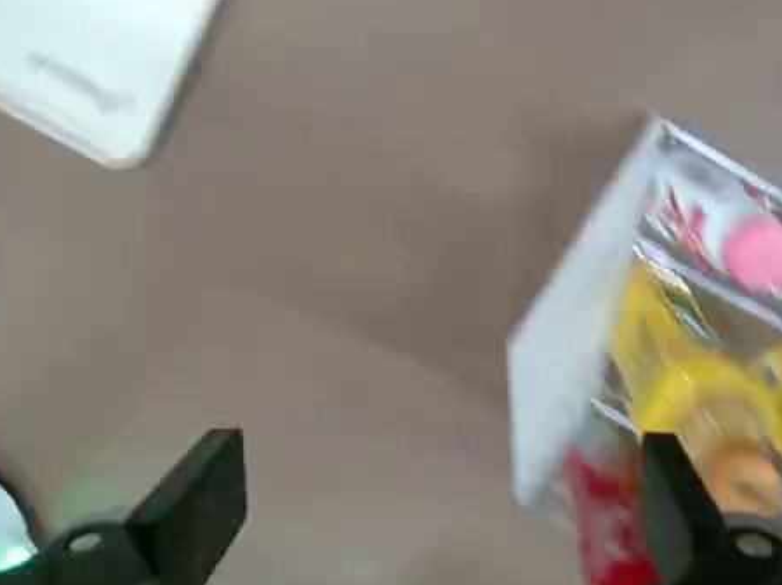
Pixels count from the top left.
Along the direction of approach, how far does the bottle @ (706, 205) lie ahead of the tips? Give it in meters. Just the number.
0.282
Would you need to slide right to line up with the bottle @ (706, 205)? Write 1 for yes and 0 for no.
1
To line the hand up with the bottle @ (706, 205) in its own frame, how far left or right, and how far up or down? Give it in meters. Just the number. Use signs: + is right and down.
0.146, -0.027
